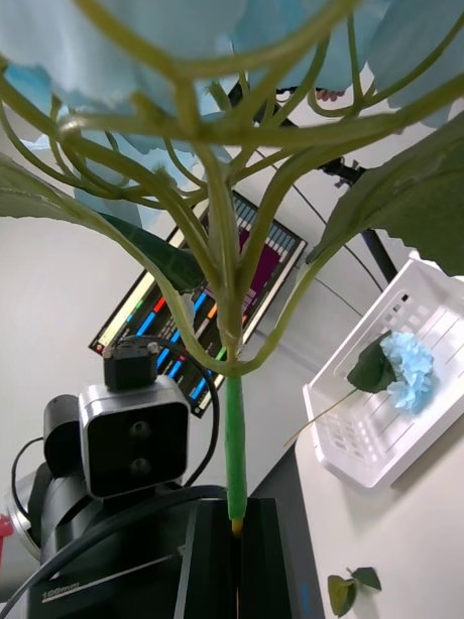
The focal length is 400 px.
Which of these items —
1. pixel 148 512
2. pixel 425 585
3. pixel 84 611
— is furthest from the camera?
pixel 425 585

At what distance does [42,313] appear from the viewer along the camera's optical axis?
229.3 cm

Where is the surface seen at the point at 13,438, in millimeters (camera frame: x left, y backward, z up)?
(1408, -2514, -831)

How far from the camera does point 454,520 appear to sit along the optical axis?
505 millimetres

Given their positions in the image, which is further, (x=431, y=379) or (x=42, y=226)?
(x=42, y=226)

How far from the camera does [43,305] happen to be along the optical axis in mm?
2283

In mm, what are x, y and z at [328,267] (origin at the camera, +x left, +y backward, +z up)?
(-546, -2258, 237)

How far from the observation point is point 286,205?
2.18 meters

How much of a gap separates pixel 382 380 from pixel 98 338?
5.107 ft

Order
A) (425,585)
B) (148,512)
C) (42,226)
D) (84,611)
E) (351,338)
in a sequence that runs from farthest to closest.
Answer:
(42,226) > (351,338) > (425,585) > (148,512) > (84,611)

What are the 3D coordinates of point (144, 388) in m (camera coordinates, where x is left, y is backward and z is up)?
(0.037, -0.168, -0.034)

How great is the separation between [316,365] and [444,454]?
188.1cm

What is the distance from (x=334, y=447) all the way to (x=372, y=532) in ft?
0.46

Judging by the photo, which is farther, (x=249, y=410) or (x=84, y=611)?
(x=249, y=410)

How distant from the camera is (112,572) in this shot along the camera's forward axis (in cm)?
14.6

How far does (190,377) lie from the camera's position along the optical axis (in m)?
1.91

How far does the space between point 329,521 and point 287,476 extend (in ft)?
6.43

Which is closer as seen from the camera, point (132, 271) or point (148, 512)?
point (148, 512)

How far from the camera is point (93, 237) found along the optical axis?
7.228 ft

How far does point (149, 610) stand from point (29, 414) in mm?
2698

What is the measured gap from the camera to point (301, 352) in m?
2.41

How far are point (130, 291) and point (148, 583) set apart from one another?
1.90 m

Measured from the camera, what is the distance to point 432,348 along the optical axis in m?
0.73
